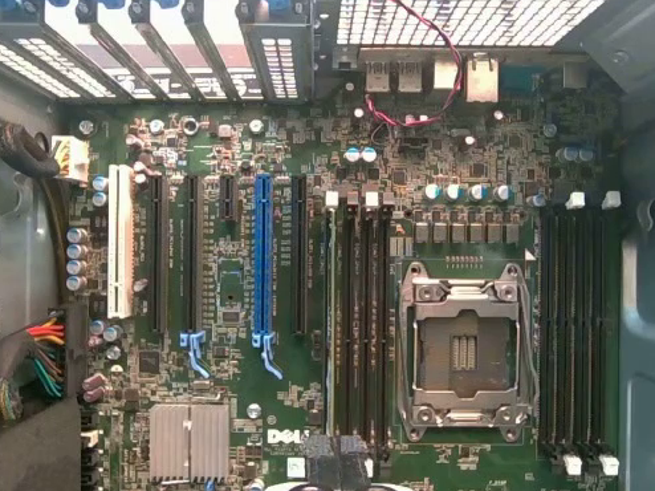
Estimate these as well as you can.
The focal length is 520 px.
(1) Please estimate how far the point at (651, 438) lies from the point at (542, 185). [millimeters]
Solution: Looks like 149 millimeters.
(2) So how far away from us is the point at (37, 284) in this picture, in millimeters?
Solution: It's roughly 281 millimeters from the lens.
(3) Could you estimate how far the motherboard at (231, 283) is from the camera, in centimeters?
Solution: 30.3 centimeters.
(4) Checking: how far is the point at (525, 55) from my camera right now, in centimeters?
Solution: Roughly 28.0 centimeters.
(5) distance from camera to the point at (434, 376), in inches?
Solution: Looks like 11.9 inches.
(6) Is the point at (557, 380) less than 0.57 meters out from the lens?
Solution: yes
